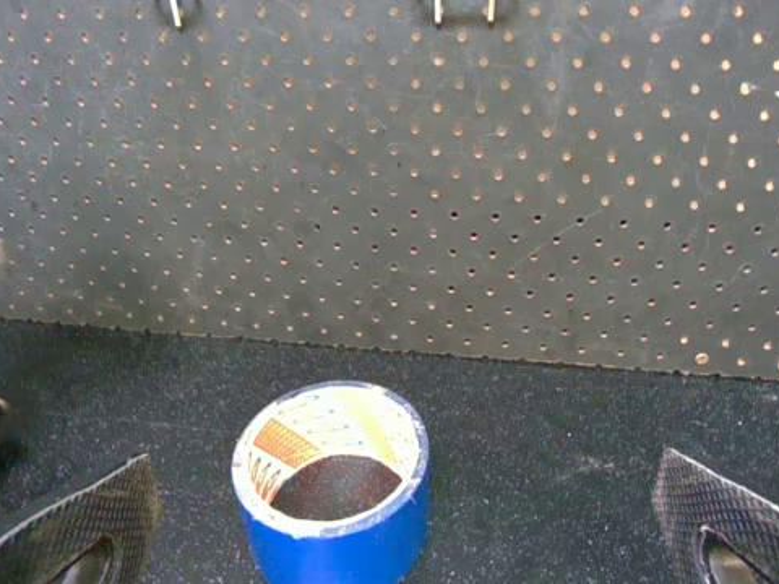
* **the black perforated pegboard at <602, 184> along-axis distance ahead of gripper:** 23 cm
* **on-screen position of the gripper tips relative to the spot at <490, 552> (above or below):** Above
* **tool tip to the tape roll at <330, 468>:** 21 cm
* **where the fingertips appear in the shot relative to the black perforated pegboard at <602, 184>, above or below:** Below
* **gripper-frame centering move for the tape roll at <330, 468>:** Left by 5 cm, down by 15 cm
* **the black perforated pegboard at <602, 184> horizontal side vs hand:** Right
